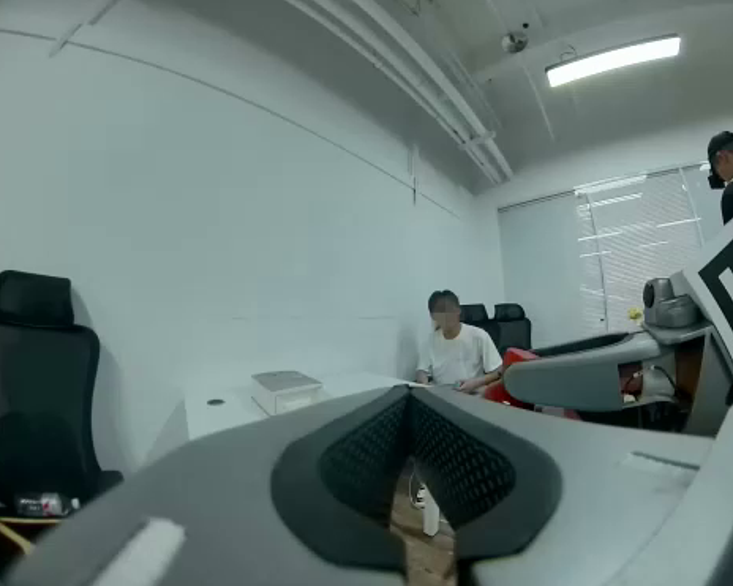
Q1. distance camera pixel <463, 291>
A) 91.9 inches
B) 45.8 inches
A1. A

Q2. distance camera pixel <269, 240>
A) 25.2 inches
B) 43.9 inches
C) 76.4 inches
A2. B

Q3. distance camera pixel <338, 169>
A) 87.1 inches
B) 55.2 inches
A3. B

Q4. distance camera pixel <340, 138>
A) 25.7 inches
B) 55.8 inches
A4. B

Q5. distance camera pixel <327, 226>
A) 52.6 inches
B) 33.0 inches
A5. A

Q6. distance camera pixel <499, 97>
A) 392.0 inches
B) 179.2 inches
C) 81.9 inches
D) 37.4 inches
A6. C

